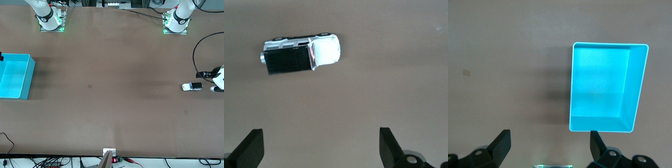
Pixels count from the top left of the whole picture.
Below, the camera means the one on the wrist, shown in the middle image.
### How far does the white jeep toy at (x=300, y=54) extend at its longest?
5.2 in.

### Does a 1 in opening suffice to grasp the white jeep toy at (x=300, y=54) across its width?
No.

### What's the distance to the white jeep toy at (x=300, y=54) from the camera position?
12.3 in.

